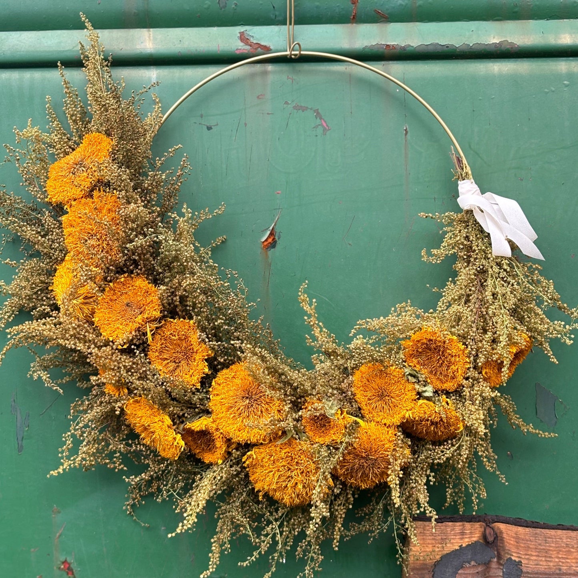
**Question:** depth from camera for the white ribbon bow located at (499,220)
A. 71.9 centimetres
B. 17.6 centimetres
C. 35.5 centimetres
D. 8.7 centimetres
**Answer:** A. 71.9 centimetres

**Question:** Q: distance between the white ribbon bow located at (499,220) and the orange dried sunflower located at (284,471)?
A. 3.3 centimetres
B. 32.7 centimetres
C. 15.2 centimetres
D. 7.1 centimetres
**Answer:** B. 32.7 centimetres

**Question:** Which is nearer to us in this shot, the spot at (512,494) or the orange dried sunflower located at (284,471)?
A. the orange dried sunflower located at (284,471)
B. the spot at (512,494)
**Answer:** A. the orange dried sunflower located at (284,471)

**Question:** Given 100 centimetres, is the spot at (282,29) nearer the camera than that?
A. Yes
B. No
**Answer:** A. Yes

